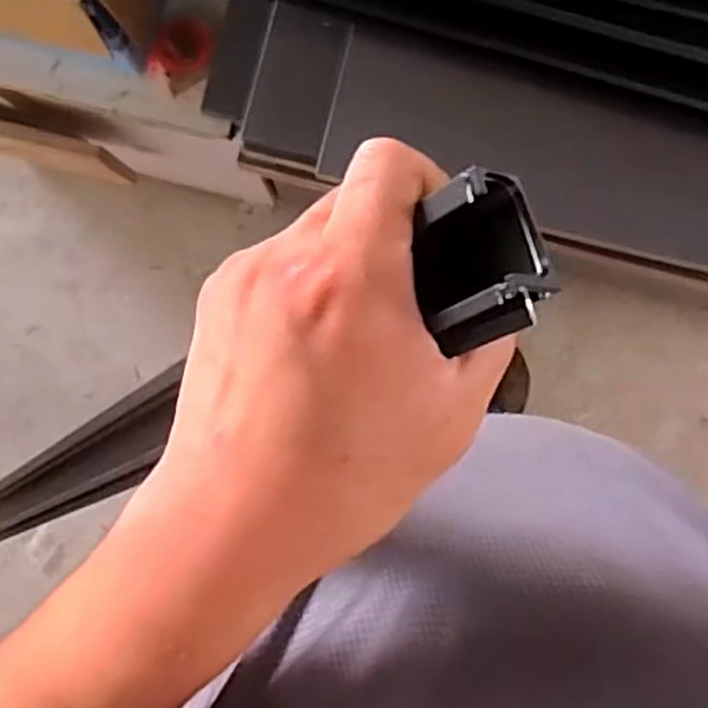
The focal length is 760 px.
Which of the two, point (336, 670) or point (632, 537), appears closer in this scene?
point (336, 670)

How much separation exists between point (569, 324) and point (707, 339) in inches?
8.98

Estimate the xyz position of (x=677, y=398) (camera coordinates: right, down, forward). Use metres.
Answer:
(0.573, 0.069, 1.480)

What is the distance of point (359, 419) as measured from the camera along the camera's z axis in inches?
8.44

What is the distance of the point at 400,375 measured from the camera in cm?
21.5

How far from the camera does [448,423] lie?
23.1 centimetres

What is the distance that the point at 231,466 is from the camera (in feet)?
0.738

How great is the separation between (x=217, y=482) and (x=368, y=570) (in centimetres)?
11.5

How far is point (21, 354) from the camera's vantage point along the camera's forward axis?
137.5 cm

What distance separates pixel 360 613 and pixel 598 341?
1.275 meters

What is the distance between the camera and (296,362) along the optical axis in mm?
210

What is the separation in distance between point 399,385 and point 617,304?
134.7 cm

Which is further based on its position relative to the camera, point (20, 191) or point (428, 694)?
point (20, 191)

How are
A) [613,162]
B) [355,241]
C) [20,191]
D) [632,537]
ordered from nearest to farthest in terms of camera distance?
[355,241] → [632,537] → [613,162] → [20,191]

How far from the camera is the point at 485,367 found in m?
0.237

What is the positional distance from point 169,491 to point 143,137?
92.8cm

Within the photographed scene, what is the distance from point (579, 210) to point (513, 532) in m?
0.382

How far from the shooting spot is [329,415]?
0.212m

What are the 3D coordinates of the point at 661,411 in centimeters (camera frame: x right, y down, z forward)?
(54.7, 9.3, 148.8)

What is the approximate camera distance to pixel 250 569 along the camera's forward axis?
0.233 m

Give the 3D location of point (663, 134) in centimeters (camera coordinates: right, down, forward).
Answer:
(22.6, -16.4, 57.5)

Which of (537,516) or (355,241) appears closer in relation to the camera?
(355,241)

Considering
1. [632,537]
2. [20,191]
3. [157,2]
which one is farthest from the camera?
[20,191]
